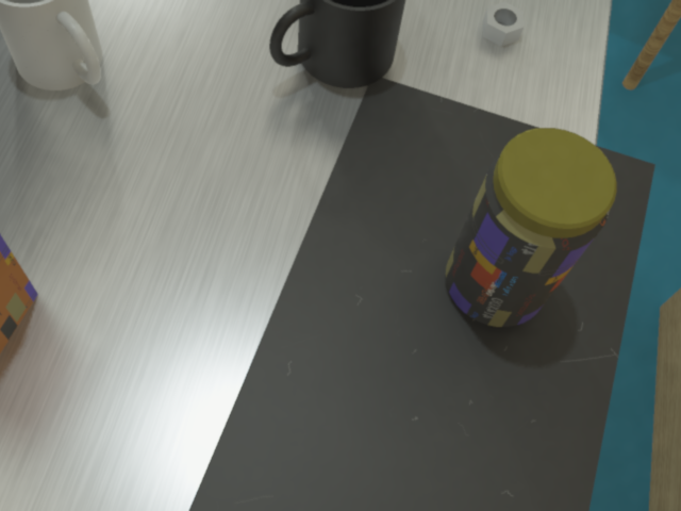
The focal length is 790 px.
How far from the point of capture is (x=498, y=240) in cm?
48.2

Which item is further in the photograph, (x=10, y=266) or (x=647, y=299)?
(x=647, y=299)

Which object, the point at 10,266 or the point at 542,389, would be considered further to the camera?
the point at 542,389

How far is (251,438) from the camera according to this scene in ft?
1.730

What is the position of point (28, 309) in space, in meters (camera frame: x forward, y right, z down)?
(0.556, -0.221, 0.038)

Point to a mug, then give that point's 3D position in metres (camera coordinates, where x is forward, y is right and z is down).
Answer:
[51, 40], at (0.596, -0.219, -0.163)

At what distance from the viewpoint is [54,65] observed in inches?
24.38

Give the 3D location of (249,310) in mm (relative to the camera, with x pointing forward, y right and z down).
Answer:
(570, -66, 40)

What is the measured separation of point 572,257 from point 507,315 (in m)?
0.085

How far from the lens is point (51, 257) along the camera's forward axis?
1.894ft

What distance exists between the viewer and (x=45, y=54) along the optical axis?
1.992ft

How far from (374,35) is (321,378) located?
0.267 metres

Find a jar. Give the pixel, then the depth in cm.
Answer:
(529,225), 45.6 cm

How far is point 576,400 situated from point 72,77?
461 mm

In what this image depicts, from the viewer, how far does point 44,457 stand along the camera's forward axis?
0.512 metres

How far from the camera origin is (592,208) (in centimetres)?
45.5

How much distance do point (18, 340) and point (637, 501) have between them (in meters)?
1.020

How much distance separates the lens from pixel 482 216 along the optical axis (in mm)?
488
